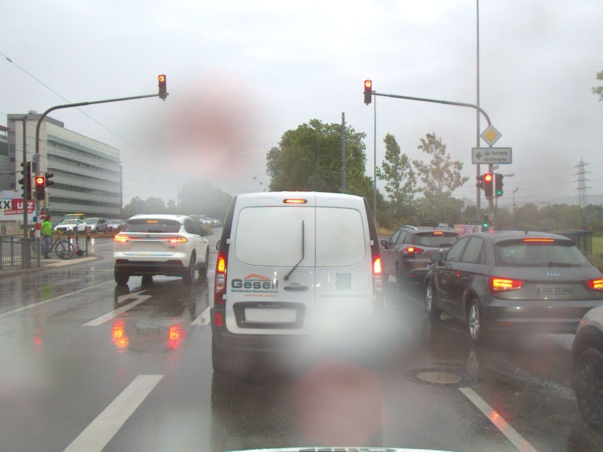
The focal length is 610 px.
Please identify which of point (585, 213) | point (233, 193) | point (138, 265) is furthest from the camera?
point (585, 213)

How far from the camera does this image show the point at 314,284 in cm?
575

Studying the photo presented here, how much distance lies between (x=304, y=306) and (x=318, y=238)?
2.08ft

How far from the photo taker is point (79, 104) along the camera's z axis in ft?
75.1

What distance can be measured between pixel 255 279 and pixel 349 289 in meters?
0.89

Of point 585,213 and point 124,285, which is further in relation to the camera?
point 585,213

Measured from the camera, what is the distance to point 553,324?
7.17 m

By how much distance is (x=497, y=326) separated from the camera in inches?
290

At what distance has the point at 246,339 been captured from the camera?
5703 mm

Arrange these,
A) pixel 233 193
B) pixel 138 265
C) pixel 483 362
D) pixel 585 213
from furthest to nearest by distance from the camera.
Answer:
1. pixel 585 213
2. pixel 138 265
3. pixel 483 362
4. pixel 233 193

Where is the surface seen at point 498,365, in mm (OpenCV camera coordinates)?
(2319, 1576, 7145)

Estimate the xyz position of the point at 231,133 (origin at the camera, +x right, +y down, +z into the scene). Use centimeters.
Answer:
(-67, -84, 584)

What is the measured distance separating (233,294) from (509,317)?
3.45m

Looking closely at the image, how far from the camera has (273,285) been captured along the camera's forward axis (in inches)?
226

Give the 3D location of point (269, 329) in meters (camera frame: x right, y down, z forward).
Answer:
(-0.30, 0.93, 5.72)

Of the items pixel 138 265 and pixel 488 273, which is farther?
pixel 138 265

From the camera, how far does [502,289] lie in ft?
24.1

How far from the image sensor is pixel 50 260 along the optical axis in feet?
76.2

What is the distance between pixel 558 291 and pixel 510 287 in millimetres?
561

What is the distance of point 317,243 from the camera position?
5.79m

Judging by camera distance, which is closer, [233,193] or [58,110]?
[233,193]

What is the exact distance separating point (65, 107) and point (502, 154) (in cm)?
1655

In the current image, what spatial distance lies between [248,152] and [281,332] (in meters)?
1.65
